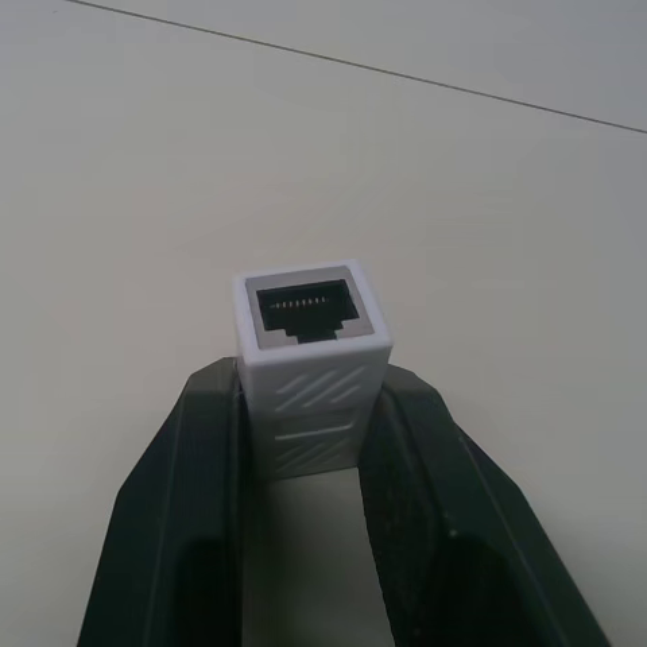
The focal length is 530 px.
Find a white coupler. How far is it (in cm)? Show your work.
Location: (312, 361)
Edge pixels: (242, 380), (389, 358)
Apparent span = √((389 − 242)² + (380 − 358)²) = 149 px
Physical span ≈ 2.0 cm
Depth = focal length × physical span ÷ apparent span = 530 × 2.0 ÷ 149 = 7.1 cm
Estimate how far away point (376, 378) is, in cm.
7.5
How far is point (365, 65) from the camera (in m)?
0.19
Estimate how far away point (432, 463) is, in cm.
6.4
